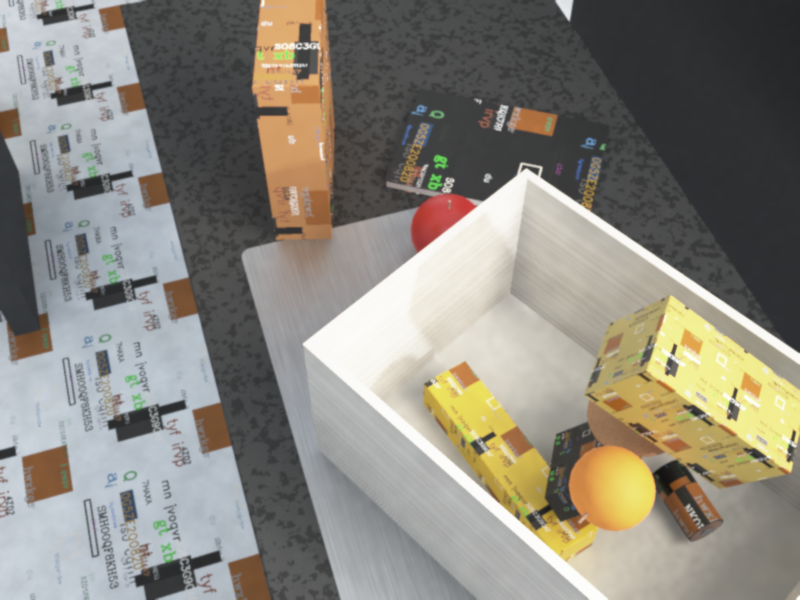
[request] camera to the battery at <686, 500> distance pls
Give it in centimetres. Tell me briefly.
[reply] Roughly 82.1 cm from the viewpoint.
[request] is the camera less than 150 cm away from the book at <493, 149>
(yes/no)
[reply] yes
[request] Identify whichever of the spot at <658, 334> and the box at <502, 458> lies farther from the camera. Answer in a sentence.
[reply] I'd go with the box at <502, 458>.
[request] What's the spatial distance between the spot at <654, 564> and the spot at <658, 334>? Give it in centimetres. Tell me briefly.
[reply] ~24.7 cm
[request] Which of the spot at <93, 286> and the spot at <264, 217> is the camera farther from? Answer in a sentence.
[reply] I'd go with the spot at <93, 286>.
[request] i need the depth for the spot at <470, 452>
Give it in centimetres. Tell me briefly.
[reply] Somewhere near 85.6 cm.
